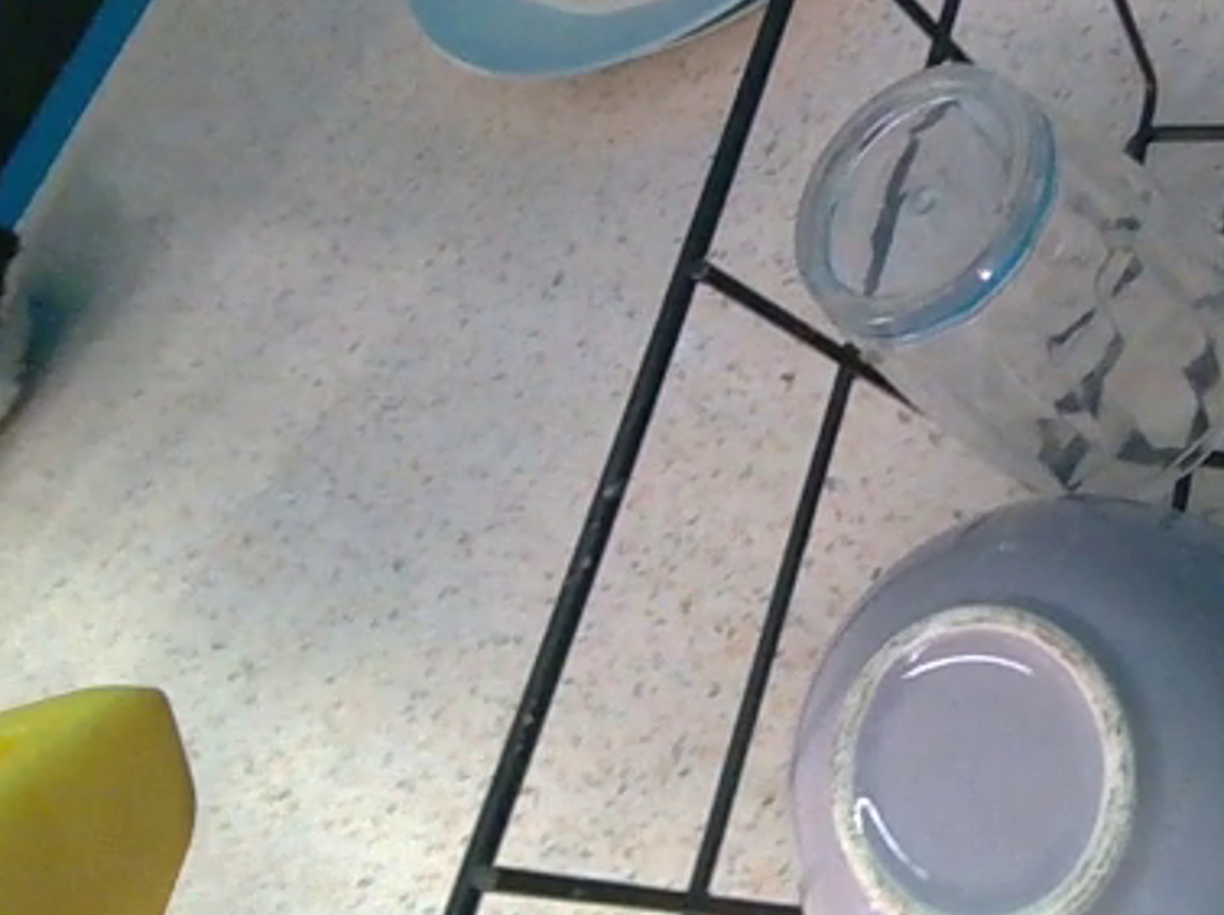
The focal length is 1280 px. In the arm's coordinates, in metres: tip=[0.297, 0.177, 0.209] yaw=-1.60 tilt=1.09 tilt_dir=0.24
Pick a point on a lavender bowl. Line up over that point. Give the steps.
Lavender bowl: at (1108, 796)
Spot straight below the gripper: (1201, 909)
Gap right in the image ≈ -0.008 m
Gap up in the image ≈ 0.015 m
Image right, in the arm's axes = (cos(yaw), sin(yaw)) = (cos(-1.60), sin(-1.60)) = (-0.029, -1.000)
Image up, in the arm's axes = (-sin(yaw), cos(yaw)) = (1.000, -0.029)
Move = gap right * image right + gap up * image up = -0.008 * (-0.029, -1.000) + 0.015 * (1.000, -0.029) = (0.015, 0.008) m
Target = tip + move = (0.297, 0.177) + (0.015, 0.008) = (0.312, 0.185) m
Distance to move = sqrt(0.015^2 + 0.008^2) = 0.017 m
Lined up to begin with (within 0.02 m)? 0.017 < 0.02, so yes
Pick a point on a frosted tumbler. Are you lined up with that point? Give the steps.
Frosted tumbler: at (1008, 267)
Spot straight below the gripper: (1201, 909)
Gap right in the image ≈ -0.011 m
Gap up in the image ≈ 0.100 m
Image right, in the arm's axes = (cos(yaw), sin(yaw)) = (cos(-1.60), sin(-1.60)) = (-0.029, -1.000)
Image up, in the arm's axes = (-sin(yaw), cos(yaw)) = (1.000, -0.029)
Move = gap right * image right + gap up * image up = -0.011 * (-0.029, -1.000) + 0.100 * (1.000, -0.029) = (0.100, 0.008) m
Target = tip + move = (0.297, 0.177) + (0.100, 0.008) = (0.397, 0.185) m
Distance to move = sqrt(0.100^2 + 0.008^2) = 0.100 m
Lined up (within 0.02 m)? 0.100 >= 0.02, so no
